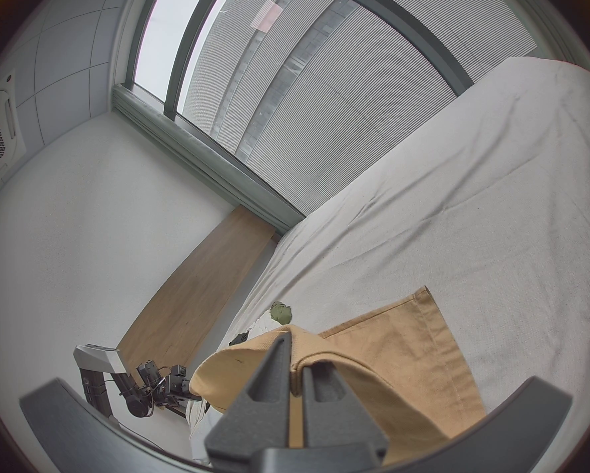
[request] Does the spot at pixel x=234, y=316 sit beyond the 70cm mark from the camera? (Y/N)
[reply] Y
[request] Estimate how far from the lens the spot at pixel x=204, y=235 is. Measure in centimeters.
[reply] 122.1cm
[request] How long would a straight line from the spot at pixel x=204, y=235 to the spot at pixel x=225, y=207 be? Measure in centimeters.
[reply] 34.0cm
